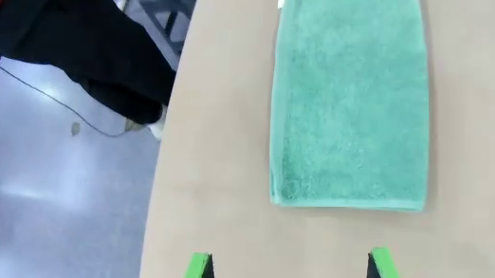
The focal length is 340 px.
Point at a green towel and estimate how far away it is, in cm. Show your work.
Position in the image: (350, 103)
Endpoints: (273, 78), (427, 78)
Span in pixels = 427 − 273 = 154 px
Physical span ≈ 17.3 cm
Distance from the camera = focal length × physical span ÷ span in pixels = 340 × 17.3 ÷ 154 = 38.2 cm
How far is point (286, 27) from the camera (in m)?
0.402
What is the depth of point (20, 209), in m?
1.684
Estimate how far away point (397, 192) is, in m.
0.328
